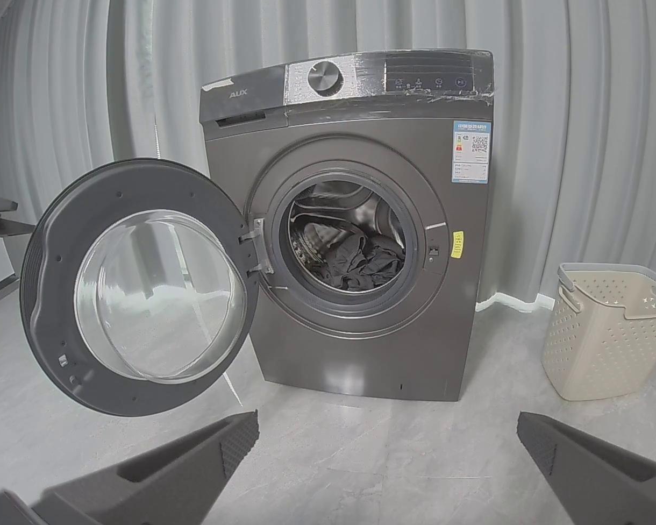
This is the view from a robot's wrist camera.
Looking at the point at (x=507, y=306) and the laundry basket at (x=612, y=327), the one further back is the point at (x=507, y=306).
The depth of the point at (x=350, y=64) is 43.6 centimetres.
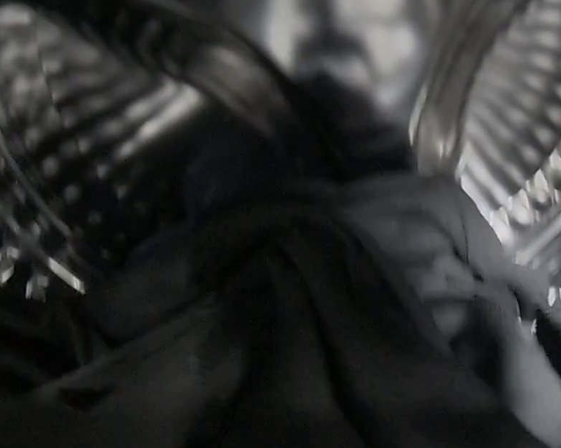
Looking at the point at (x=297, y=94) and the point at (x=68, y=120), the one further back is the point at (x=68, y=120).
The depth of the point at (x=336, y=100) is 15.5 centimetres.
